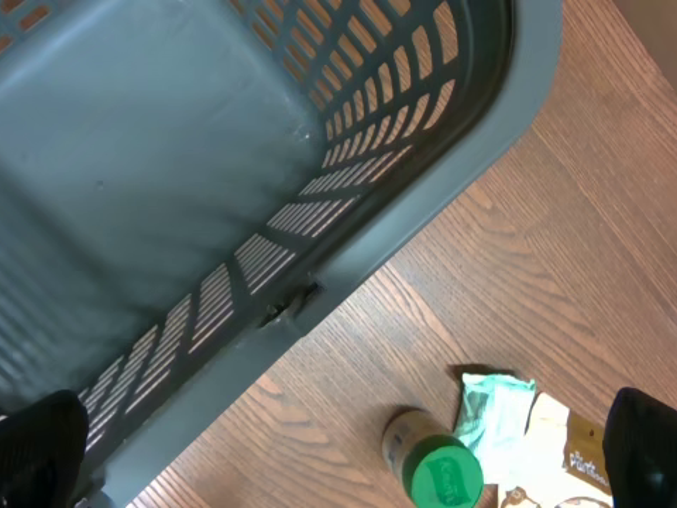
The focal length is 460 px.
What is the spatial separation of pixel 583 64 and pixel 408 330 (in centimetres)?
34.3

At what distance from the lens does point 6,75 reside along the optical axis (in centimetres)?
35.3

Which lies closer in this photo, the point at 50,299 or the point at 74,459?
the point at 74,459

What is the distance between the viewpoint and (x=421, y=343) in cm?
46.3

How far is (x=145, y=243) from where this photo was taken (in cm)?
38.4

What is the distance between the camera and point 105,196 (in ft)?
1.237

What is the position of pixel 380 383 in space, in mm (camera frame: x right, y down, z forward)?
(41, 128, 456)

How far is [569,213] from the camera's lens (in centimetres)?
49.5

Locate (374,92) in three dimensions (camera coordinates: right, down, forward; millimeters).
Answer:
(25, -113, 321)

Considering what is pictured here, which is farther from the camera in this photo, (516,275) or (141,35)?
(516,275)

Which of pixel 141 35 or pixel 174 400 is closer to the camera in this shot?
pixel 174 400

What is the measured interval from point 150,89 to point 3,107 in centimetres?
11.3

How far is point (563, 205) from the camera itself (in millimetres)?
493

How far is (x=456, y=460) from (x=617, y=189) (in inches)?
13.53

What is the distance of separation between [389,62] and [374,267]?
0.512 feet

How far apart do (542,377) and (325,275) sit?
0.420m

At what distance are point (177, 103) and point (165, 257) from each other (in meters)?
0.131

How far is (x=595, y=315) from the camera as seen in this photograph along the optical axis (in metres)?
0.505

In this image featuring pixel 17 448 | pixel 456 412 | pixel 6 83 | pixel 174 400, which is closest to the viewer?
pixel 17 448

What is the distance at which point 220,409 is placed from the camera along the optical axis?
157 mm

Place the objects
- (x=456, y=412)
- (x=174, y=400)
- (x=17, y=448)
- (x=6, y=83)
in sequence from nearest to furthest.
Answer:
(x=17, y=448), (x=174, y=400), (x=6, y=83), (x=456, y=412)

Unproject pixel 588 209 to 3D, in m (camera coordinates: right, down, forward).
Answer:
(0.272, -0.048, 0.500)

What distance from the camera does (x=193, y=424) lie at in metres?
0.155
